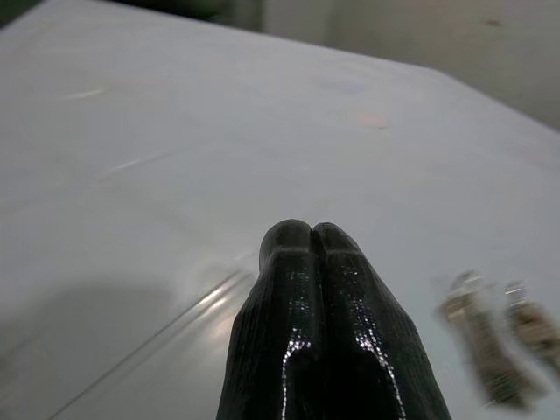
How long would a straight line from the spot at (345,131) to the spot at (499,365) be (m)? No need to be exact. Return JSON. Answer: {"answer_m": 0.25}
How long would a straight line from the spot at (290,280) to the spot at (341,209) be (m)? No need to be exact. Return JSON. Answer: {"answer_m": 0.18}
How long would a straight line from the spot at (38,398) to the spot at (3,93) be (m)? No need to be exact. Return JSON. Answer: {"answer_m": 0.25}
Which is at less depth: the spot at (38,398) or the spot at (341,209)? Return JSON. Answer: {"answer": "spot at (38,398)"}
Check if the spot at (345,131) is closer to camera than the spot at (499,365). Return JSON. Answer: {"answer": false}
Range to the spot at (3,93) (m)? No need to be exact. Return JSON. Answer: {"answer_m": 0.27}
I need to know: is the spot at (290,280) nearer the camera than the spot at (468,375) is? Return JSON. Answer: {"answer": true}
